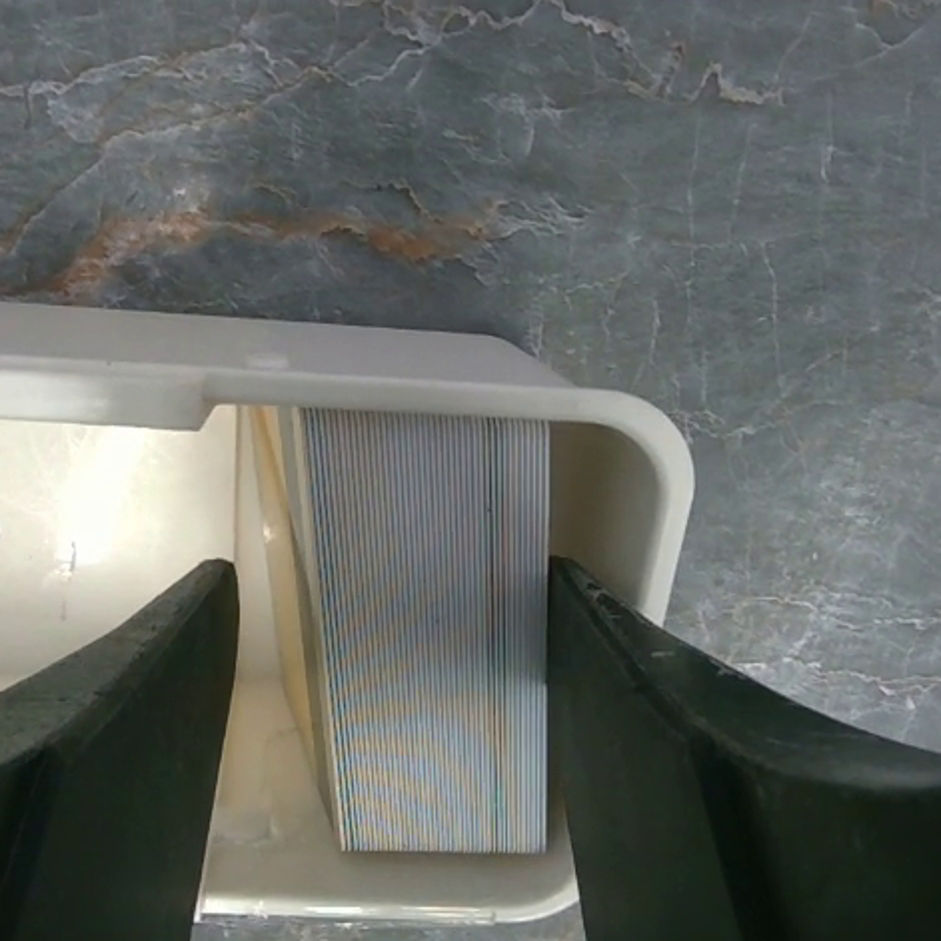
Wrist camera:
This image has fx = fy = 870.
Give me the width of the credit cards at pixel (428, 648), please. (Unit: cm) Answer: 3.5 cm
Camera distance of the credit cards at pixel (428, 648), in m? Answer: 0.136 m
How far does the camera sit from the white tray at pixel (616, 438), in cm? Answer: 12.4 cm
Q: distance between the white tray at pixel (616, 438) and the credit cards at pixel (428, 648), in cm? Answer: 4.4 cm
